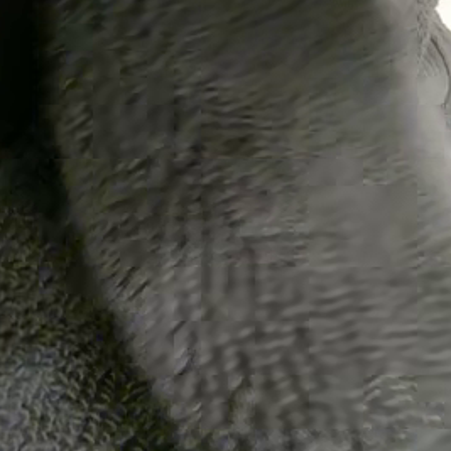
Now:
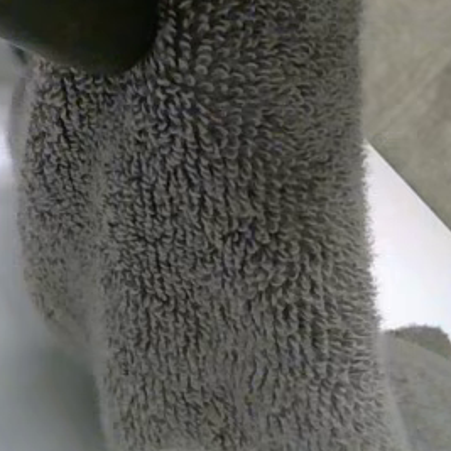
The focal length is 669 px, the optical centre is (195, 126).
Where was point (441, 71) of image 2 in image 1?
out of view
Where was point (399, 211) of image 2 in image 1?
out of view
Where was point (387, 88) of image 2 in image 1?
out of view
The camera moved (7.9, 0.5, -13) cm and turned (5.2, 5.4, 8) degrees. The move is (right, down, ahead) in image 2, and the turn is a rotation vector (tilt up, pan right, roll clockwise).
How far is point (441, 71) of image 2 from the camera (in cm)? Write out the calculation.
Match in image 1: out of view, so can't triangulate
Estimated depth ≈ 70.7 cm
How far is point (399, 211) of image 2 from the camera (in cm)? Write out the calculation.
Match in image 1: out of view, so can't triangulate
Estimated depth ≈ 65.7 cm
